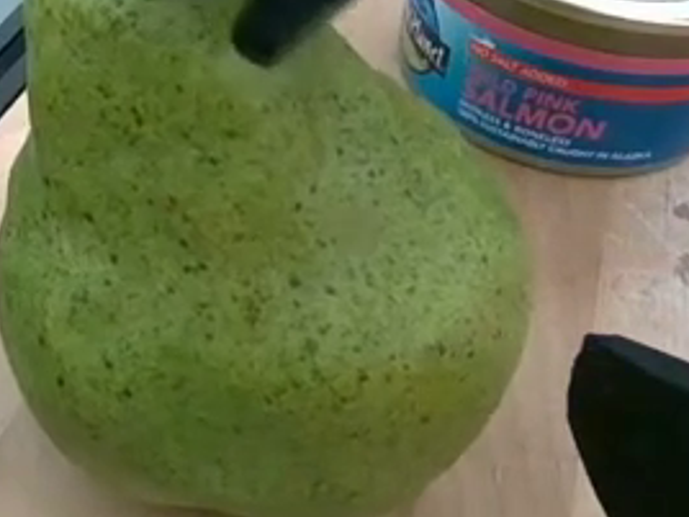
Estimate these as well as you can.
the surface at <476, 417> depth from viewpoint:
11cm
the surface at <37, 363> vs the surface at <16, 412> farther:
the surface at <16, 412>
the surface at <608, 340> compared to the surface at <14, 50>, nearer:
the surface at <608, 340>
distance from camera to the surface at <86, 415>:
10cm
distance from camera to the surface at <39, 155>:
10cm
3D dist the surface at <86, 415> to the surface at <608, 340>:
7cm
